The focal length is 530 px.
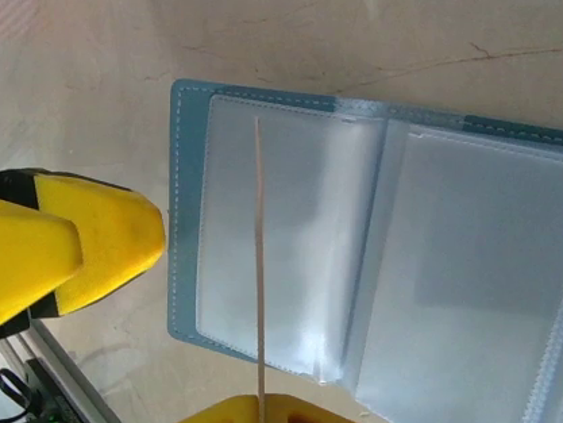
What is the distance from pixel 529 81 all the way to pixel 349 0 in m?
0.069

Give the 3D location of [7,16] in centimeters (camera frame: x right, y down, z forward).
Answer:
(-23.8, -16.9, 45.1)

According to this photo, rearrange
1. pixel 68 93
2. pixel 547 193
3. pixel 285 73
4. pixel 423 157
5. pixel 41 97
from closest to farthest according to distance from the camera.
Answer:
pixel 547 193
pixel 423 157
pixel 285 73
pixel 68 93
pixel 41 97

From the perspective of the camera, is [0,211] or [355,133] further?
[355,133]

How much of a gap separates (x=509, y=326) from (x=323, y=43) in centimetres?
11.3

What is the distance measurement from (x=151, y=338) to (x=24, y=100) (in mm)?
254

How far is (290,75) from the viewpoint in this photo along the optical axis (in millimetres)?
205

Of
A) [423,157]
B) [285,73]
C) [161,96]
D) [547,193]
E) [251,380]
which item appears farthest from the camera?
[161,96]

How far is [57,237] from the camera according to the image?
0.146 metres

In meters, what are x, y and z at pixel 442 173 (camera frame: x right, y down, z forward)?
(0.045, -0.011, 0.151)

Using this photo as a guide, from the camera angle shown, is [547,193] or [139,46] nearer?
[547,193]

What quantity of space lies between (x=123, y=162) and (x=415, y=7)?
0.205 metres

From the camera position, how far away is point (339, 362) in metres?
0.186

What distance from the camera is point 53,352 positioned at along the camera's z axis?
1.445ft

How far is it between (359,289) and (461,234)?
41 millimetres

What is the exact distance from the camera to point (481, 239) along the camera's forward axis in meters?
0.145

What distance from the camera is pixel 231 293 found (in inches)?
7.74

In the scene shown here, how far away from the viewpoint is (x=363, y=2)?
0.177 meters

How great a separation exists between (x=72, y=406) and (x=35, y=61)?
27.5 centimetres

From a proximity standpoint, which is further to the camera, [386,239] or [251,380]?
[251,380]

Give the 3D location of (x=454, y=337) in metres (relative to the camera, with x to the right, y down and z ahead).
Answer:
(0.049, 0.036, 0.153)

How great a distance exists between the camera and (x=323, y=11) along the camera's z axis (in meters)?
0.191

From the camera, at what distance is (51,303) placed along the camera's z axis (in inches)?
8.08
